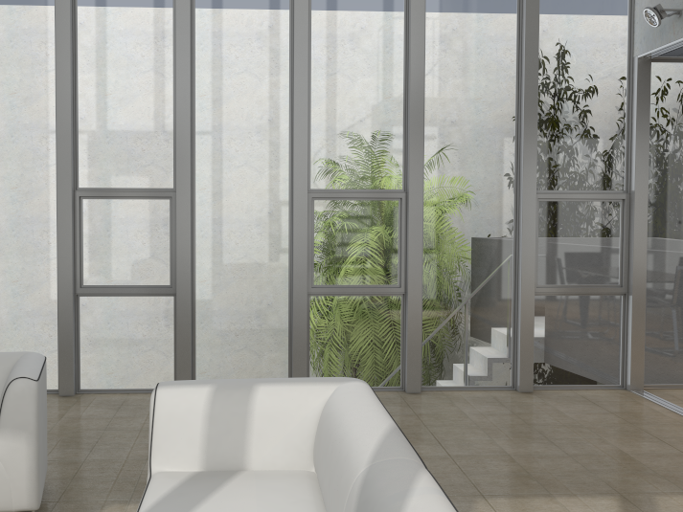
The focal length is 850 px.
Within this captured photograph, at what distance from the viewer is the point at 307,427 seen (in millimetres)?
3570

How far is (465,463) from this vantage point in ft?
16.2

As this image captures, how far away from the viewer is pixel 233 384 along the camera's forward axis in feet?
11.9

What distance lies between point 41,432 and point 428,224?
379cm

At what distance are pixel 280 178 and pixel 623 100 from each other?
286 centimetres

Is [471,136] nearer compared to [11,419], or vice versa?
[11,419]

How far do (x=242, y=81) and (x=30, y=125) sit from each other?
1696 millimetres

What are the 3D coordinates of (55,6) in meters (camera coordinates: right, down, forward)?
(-2.22, -1.94, 6.48)

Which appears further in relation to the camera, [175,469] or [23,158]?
[23,158]

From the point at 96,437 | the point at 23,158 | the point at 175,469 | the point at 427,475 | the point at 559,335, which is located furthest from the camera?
the point at 559,335

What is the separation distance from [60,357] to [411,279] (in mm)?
2816

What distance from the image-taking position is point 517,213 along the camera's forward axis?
693 cm

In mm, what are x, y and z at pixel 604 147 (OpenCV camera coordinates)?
(2135, -880, 7017)

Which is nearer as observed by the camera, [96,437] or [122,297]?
[96,437]

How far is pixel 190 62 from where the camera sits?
6.51 metres

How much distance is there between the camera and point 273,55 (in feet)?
21.9

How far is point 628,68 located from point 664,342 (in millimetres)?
2261

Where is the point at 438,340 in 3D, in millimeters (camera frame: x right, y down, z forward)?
(782, 684, 6950)

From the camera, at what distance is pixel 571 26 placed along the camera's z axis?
6.93m

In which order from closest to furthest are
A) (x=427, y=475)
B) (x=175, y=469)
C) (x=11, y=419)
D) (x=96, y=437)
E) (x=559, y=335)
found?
(x=427, y=475)
(x=175, y=469)
(x=11, y=419)
(x=96, y=437)
(x=559, y=335)

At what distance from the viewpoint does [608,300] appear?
7.09 meters

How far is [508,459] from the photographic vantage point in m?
5.04

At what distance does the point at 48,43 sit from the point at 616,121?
15.0ft
